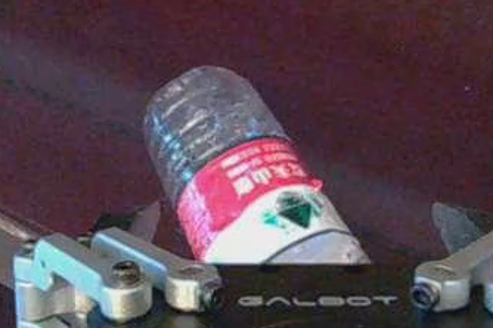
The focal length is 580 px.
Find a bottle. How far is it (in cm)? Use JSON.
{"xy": [241, 191], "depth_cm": 24.0}
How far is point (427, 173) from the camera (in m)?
0.335
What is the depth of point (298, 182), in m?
0.245
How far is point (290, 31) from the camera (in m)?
0.430
